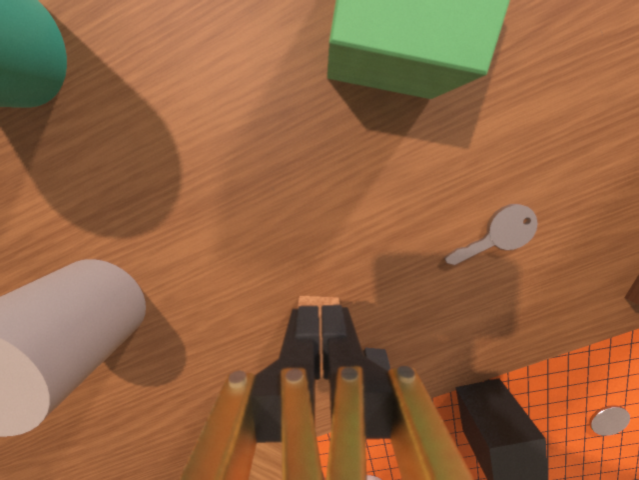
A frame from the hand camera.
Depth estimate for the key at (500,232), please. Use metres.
Around 0.153 metres
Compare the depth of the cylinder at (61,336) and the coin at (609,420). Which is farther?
The coin
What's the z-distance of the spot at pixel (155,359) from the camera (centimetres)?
Around 18.3 centimetres
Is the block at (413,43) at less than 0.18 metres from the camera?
Yes
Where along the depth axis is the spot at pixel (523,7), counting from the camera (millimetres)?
Around 126 millimetres
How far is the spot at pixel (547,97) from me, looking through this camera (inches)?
Around 5.4 inches
